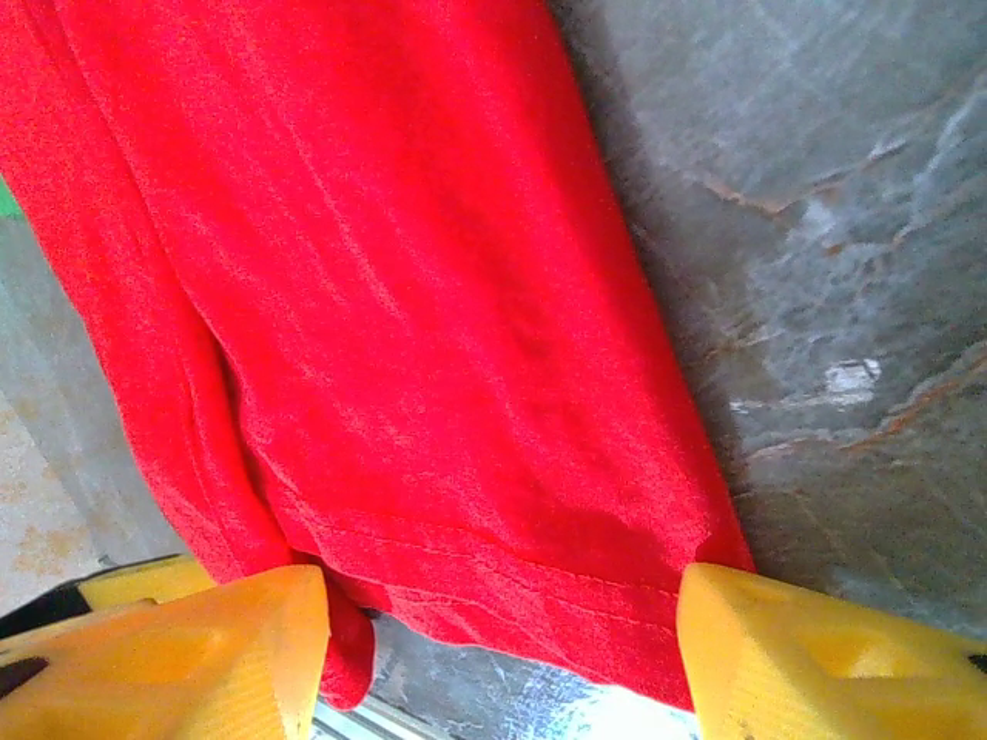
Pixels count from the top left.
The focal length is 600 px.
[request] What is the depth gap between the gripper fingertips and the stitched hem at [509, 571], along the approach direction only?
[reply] Around 1.9 centimeters forward.
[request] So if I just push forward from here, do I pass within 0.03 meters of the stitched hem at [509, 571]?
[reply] Yes.
